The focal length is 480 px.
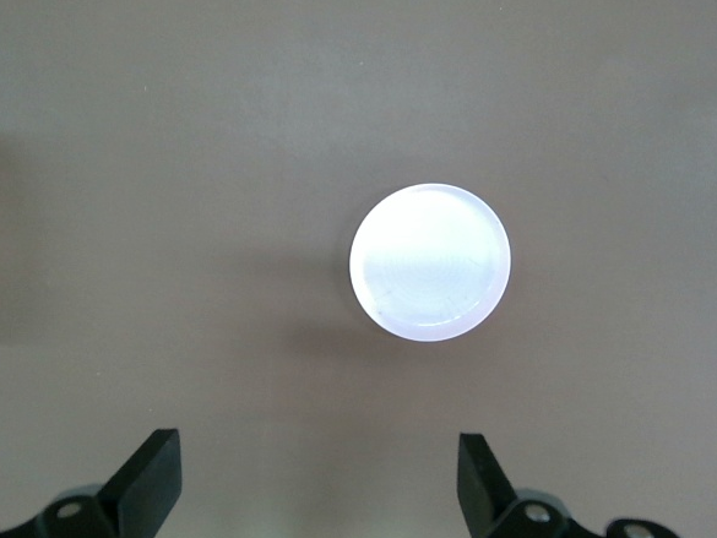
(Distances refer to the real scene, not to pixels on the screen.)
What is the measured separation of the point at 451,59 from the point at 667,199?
300mm

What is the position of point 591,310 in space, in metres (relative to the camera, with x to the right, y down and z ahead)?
(0.284, 0.051, 0.579)

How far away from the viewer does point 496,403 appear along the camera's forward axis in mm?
602

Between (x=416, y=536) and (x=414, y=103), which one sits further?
(x=416, y=536)

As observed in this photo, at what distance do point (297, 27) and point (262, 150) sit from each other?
0.450 ft

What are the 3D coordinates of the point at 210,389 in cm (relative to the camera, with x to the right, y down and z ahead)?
(-18.8, 15.2, 59.6)

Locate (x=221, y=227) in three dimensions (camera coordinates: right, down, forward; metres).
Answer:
(-0.162, -0.049, 0.557)

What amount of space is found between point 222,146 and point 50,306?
0.292 m

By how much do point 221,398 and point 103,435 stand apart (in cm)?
16.6

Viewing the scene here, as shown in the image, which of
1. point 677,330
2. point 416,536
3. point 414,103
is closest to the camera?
point 414,103

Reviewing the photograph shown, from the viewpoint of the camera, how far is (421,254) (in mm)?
559

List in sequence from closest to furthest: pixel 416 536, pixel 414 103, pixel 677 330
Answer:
pixel 414 103, pixel 677 330, pixel 416 536

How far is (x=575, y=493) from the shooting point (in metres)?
0.627

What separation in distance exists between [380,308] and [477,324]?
0.382ft

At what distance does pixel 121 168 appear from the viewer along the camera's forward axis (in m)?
0.543

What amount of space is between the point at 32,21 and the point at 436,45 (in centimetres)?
44.4

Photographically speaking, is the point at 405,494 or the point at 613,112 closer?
the point at 613,112

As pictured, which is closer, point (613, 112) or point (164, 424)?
point (613, 112)

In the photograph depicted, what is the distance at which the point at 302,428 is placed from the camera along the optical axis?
60.7 centimetres

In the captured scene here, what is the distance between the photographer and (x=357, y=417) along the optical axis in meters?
0.604

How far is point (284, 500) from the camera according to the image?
0.627m

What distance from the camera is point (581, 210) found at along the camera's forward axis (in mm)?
555

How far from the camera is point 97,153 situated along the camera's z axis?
1.771 ft
